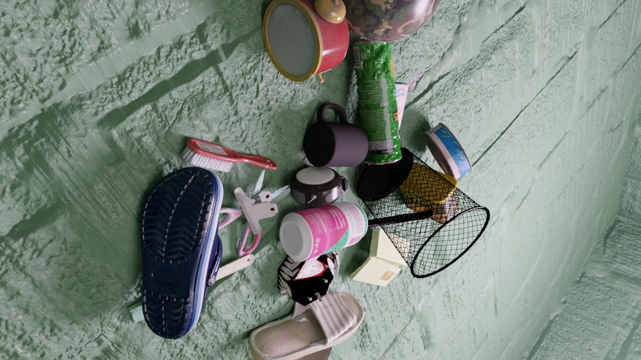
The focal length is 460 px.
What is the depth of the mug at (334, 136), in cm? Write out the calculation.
Opposite edges: (302, 141), (368, 141)
Physical span across the view ≈ 11.7 cm
Apparent span = 368 − 302 = 66 px
Distance from the camera = focal length × physical span / apparent span = 460 × 11.7 / 66 = 81.5 cm
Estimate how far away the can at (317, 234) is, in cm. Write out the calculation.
Opposite edges: (279, 242), (366, 216)
Physical span across the view ≈ 17.0 cm
Apparent span = √((366 − 279)² + (242 − 216)²) = 91 px
Distance from the camera = focal length × physical span / apparent span = 460 × 17.0 / 91 = 85.9 cm
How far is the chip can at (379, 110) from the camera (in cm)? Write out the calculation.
Opposite edges: (371, 42), (381, 164)
Physical span across the view ≈ 22.2 cm
Apparent span = √((381 − 371)² + (164 − 42)²) = 122 px
Distance from the camera = focal length × physical span / apparent span = 460 × 22.2 / 122 = 83.7 cm
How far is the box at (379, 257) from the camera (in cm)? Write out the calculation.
Opposite edges: (382, 229), (356, 281)
Physical span across the view ≈ 13.8 cm
Apparent span = √((382 − 356)² + (281 − 229)²) = 58 px
Distance from the camera = focal length × physical span / apparent span = 460 × 13.8 / 58 = 109.4 cm
